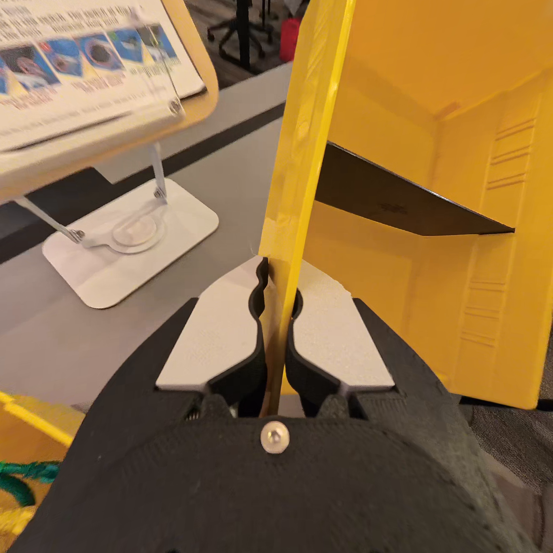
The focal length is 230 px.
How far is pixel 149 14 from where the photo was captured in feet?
0.760

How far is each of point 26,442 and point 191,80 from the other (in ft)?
1.339

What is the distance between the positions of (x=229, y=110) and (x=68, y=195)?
0.396 meters

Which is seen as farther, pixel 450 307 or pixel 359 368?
pixel 450 307

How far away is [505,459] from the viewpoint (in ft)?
2.880

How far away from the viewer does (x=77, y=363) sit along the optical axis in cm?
27.7

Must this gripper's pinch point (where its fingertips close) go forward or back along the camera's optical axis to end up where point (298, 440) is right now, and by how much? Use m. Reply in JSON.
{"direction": "back", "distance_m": 0.094}

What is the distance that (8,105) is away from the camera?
0.188 metres

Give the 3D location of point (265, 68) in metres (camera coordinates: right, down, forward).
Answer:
(-0.101, -1.996, 2.222)

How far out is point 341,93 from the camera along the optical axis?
193 millimetres

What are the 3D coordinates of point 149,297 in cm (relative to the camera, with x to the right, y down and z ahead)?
(-17.6, 3.0, 32.3)

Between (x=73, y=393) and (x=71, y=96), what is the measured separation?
0.301m

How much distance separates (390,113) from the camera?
0.690ft

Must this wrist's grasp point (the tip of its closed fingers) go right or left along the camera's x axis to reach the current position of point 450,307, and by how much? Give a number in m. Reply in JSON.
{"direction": "right", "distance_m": 0.161}

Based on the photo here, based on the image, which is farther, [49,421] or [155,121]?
[155,121]

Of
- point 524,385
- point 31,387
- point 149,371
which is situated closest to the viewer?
point 149,371

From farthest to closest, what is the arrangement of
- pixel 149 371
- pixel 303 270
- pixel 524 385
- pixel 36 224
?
pixel 36 224 > pixel 524 385 > pixel 303 270 > pixel 149 371

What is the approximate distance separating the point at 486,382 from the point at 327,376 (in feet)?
0.682

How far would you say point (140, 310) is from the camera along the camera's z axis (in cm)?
31.3

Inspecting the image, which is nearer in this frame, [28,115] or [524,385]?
[524,385]

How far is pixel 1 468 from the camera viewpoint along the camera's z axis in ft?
0.570

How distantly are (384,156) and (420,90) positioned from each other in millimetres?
68

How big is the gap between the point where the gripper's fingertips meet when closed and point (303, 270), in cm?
3.5

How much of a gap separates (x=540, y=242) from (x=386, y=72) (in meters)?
0.185

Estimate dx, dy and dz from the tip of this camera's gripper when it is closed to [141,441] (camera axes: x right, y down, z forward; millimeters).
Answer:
(-30, 47, -91)

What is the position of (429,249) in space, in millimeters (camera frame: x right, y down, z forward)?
(153, -27, 233)

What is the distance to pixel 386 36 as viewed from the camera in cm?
18.2
